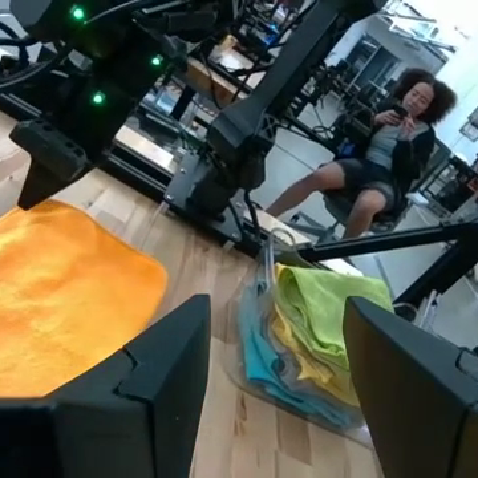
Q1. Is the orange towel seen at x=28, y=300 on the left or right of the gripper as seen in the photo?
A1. left

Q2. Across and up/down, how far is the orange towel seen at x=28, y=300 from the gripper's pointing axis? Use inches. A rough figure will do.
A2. 8 left and 4 down

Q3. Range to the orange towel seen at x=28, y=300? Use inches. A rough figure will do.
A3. 14

